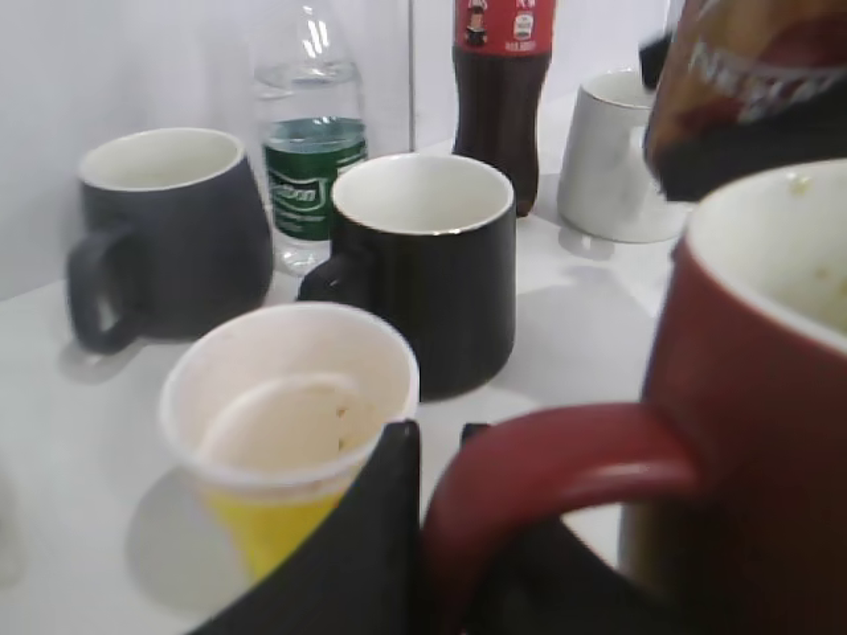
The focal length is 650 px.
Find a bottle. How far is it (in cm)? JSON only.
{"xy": [504, 36], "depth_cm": 36.1}
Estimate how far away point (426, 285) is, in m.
0.262
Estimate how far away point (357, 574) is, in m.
0.071
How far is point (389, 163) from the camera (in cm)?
31.0
